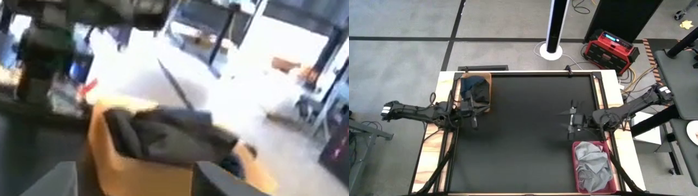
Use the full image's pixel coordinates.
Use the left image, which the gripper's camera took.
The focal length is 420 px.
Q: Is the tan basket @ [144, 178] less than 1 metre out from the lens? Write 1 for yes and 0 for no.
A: 1
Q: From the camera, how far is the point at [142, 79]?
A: about 3.75 metres
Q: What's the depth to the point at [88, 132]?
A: about 0.70 metres
